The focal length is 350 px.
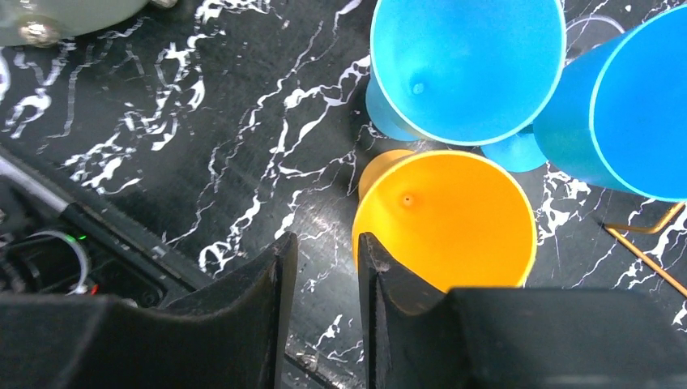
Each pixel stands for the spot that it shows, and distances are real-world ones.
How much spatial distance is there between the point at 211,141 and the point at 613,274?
395 mm

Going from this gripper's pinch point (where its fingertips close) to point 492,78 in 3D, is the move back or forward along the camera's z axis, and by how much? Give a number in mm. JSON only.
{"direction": "forward", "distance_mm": 44}

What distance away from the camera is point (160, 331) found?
0.145ft

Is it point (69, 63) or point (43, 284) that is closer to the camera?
point (43, 284)

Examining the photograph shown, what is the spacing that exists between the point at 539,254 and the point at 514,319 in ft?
1.116

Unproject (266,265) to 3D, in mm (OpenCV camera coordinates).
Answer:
(-23, 20, 103)

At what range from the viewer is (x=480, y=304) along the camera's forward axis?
35 mm

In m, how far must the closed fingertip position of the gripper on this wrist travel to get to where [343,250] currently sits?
0.185

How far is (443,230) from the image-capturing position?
0.230 metres

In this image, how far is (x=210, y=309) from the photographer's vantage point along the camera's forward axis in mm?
69

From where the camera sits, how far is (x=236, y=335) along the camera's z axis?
0.072 metres

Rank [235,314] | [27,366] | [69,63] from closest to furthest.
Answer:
1. [27,366]
2. [235,314]
3. [69,63]

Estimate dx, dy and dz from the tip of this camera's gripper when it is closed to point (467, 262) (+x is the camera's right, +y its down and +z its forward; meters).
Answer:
(0.078, 0.019, 0.051)

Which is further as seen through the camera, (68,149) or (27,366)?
(68,149)

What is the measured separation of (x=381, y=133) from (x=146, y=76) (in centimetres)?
21.9

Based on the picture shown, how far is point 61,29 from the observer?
271 millimetres

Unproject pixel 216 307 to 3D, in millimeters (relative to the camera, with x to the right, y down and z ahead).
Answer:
(-26, 22, 71)

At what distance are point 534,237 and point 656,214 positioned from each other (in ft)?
0.839

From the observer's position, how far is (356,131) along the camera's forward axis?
12.44 inches

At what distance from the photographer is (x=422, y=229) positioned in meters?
0.251

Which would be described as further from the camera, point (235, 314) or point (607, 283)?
point (607, 283)

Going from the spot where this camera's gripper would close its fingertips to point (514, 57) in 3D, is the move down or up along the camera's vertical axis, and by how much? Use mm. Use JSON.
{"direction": "up", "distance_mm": 88}

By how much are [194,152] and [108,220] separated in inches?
4.37

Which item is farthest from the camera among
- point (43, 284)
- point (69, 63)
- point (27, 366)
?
point (69, 63)

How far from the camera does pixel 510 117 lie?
0.161m

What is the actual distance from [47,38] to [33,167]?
137 mm

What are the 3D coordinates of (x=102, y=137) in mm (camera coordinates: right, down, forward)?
(-226, -57, 325)
